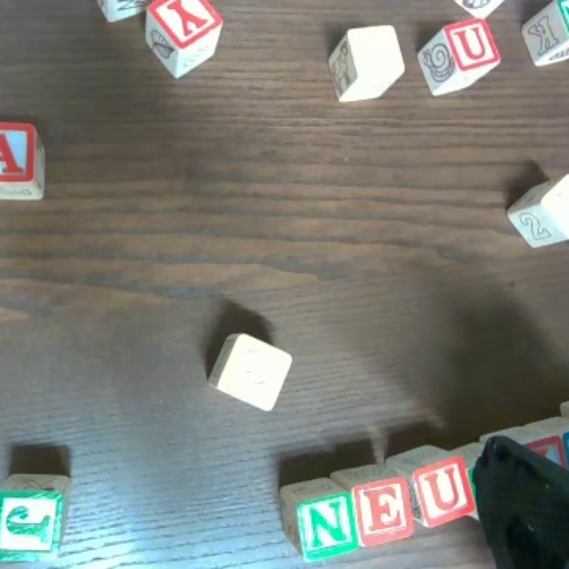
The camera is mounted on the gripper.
**Question:** If a strip of tape covers one side edge of the picture far enough to hide the plain-faced cube at (555, 211) but not the plain cube at (365, 60), which edge is it on: right or left?
A) left
B) right
**Answer:** B)

**Question:** To slide the plain-faced cube at (555, 211) to the nearest side edge of the photo, which way should it move, left or right?
A) left
B) right
**Answer:** B)

**Question:** A scanner reads this picture one horizontal line at a time, beginning with the top line. Which of the plain-faced cube at (555, 211) or the plain cube at (365, 60) does it reach first?
A) the plain cube
B) the plain-faced cube
**Answer:** A)

